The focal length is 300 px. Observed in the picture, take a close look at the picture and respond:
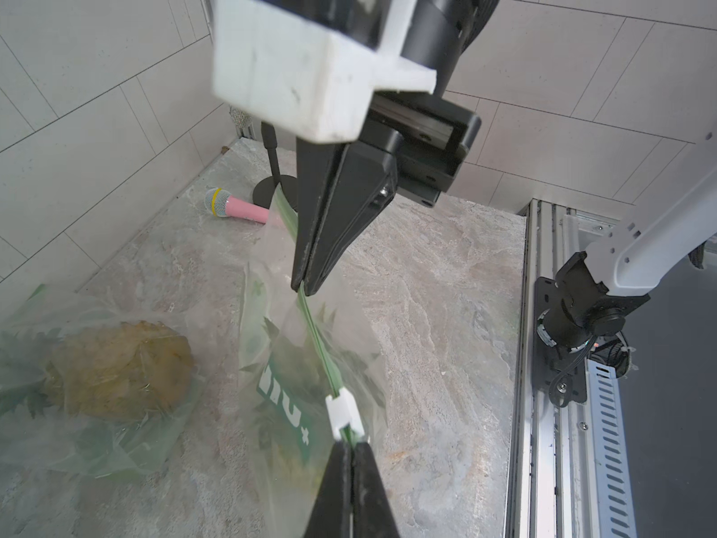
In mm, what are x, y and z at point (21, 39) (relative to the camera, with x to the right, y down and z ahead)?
(-417, -267, 379)

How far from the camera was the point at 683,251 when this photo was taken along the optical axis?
1.016ft

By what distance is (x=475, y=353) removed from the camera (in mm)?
464

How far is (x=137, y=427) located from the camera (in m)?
0.332

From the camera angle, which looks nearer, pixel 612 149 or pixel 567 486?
pixel 567 486

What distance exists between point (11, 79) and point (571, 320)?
78.3 cm

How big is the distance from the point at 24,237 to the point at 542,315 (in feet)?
2.602

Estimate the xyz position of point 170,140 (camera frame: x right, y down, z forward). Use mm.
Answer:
(-378, -241, 608)

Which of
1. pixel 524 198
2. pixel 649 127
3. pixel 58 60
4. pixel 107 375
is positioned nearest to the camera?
pixel 107 375

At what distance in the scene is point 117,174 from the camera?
1.740 ft

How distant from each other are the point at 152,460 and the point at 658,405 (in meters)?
0.686

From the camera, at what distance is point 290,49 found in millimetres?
58

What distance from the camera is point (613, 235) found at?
353mm

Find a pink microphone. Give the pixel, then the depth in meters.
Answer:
[235, 211], 0.578 meters

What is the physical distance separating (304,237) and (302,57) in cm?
9.2

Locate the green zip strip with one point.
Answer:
[317, 344]

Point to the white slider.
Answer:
(345,410)

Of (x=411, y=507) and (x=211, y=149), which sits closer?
(x=411, y=507)

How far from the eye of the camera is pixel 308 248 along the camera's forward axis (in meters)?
0.147

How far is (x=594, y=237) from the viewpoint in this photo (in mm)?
618
